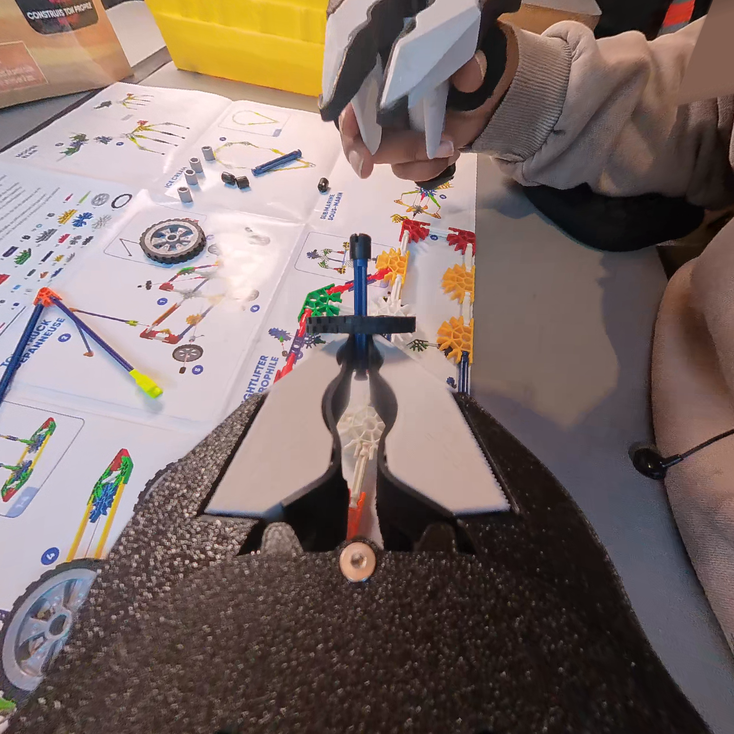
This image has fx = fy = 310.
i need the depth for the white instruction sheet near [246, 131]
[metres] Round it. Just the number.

0.33

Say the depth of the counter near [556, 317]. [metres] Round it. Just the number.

0.23

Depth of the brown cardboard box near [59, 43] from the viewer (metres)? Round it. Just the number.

0.31

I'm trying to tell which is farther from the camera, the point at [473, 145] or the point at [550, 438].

point at [473, 145]

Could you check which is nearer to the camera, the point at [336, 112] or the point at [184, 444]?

point at [336, 112]

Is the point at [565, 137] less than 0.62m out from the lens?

Yes

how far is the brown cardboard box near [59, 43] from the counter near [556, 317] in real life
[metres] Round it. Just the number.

0.55

